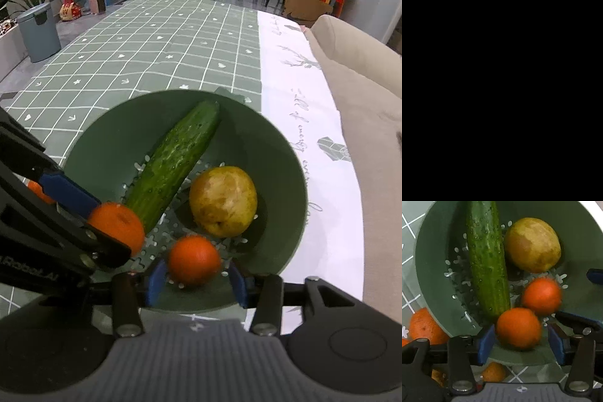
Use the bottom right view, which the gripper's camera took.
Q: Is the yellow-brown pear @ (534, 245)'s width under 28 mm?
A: No
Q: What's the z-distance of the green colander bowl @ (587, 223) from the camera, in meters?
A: 0.215 m
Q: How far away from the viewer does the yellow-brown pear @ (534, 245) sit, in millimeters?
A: 201 mm
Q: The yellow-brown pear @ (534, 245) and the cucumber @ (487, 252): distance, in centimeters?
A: 4.9 cm
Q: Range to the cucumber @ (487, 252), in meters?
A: 0.183 m
